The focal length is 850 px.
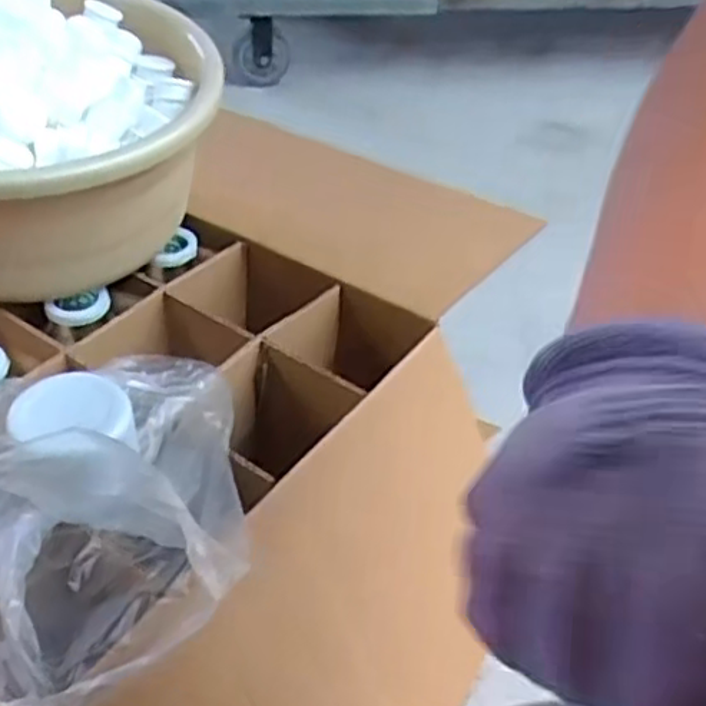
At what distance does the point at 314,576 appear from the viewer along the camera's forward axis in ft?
2.085

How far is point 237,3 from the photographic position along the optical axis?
2.439m

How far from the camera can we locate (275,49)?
7.581 ft

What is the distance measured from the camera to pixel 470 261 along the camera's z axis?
0.918 m

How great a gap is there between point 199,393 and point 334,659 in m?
0.230

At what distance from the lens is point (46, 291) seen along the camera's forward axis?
77.1 centimetres

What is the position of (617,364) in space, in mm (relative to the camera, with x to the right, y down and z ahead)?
(73, 3, 243)

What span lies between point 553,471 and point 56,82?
2.244 ft

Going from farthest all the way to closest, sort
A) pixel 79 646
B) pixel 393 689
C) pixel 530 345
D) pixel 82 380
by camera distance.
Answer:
pixel 530 345 > pixel 393 689 > pixel 82 380 > pixel 79 646

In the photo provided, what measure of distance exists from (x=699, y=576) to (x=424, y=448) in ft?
1.786

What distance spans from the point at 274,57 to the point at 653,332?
221.2 centimetres

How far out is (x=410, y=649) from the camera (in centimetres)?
71.9

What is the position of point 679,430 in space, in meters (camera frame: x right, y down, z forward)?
(0.073, 0.018, 0.199)

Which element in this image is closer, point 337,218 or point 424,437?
point 424,437

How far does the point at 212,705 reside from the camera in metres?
0.554

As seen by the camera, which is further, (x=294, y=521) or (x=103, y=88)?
(x=103, y=88)

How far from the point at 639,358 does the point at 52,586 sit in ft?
1.392

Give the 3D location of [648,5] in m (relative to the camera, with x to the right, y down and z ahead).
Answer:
(0.767, -0.909, 2.326)

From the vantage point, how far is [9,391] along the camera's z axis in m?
0.626

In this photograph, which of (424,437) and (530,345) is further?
(530,345)

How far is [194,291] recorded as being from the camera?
802 millimetres

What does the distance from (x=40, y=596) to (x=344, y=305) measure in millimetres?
394

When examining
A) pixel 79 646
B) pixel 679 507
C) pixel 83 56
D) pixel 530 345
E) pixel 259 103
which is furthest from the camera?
pixel 259 103
